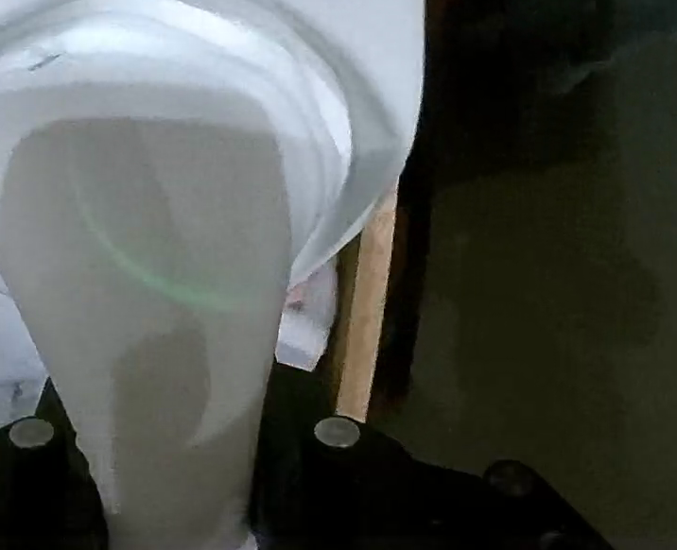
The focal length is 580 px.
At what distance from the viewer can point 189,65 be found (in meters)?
0.090

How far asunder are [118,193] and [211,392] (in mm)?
33

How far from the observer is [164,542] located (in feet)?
0.255

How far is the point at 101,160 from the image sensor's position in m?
0.083

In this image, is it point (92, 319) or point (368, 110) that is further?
point (368, 110)

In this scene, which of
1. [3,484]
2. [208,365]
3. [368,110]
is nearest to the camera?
[3,484]

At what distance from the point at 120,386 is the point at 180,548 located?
1.06 inches

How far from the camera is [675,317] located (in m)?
0.210

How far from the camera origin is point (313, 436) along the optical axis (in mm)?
83

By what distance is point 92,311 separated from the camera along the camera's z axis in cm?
8.0

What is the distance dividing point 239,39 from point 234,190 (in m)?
0.028

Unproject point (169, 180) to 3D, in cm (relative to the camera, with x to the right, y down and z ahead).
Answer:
(-2.5, -1.4, 8.5)

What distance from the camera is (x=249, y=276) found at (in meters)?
0.086

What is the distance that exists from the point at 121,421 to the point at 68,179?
0.038 meters

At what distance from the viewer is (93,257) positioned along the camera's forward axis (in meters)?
0.081

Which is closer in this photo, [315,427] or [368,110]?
[315,427]

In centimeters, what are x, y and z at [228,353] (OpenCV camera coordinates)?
(-1.5, 1.2, 8.3)

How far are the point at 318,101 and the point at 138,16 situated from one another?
0.037 meters

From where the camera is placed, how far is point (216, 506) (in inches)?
3.17

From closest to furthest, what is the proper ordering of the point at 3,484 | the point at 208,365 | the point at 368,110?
1. the point at 3,484
2. the point at 208,365
3. the point at 368,110

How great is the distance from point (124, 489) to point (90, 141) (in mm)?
53

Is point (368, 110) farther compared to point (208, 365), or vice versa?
point (368, 110)

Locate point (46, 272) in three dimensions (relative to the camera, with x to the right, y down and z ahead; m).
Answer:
(-0.043, 0.001, 0.080)
